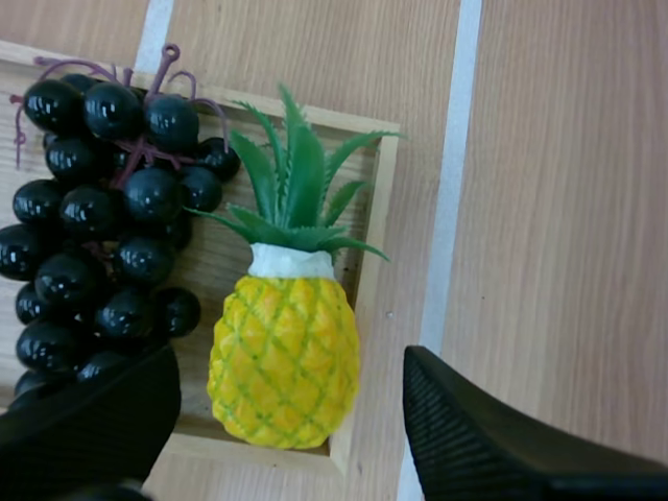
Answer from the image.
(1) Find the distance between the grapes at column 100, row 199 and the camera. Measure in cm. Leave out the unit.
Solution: 14.3
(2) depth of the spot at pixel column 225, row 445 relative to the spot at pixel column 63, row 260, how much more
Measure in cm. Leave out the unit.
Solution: 3.1
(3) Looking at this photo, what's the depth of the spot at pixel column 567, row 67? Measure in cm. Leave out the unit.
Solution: 22.4
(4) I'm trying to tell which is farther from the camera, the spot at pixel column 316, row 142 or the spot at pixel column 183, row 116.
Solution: spot at pixel column 183, row 116
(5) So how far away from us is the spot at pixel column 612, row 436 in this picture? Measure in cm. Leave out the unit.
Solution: 21.0
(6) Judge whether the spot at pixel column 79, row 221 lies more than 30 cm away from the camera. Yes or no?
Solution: No.
